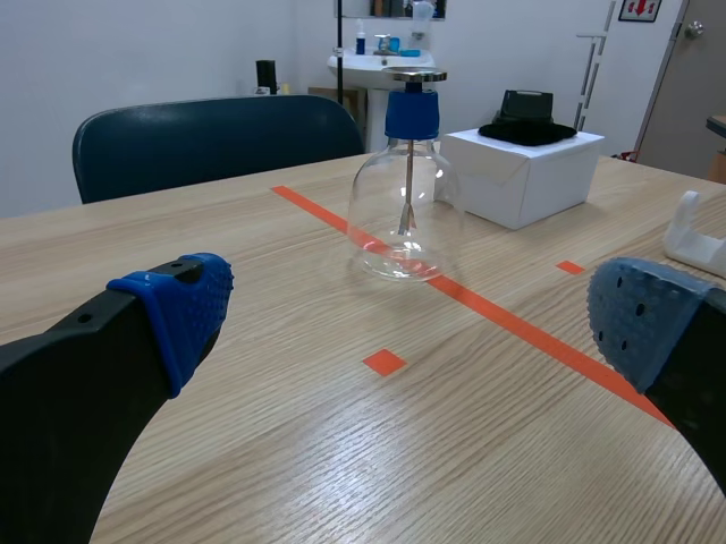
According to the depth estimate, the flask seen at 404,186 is 13.0 inches from the camera.
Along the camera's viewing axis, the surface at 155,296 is 3.2 inches out.
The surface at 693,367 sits 3.1 inches from the camera.
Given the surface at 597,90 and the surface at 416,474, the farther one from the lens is the surface at 597,90.
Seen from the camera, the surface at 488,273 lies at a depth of 14.7 inches.
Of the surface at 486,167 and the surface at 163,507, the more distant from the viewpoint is the surface at 486,167.
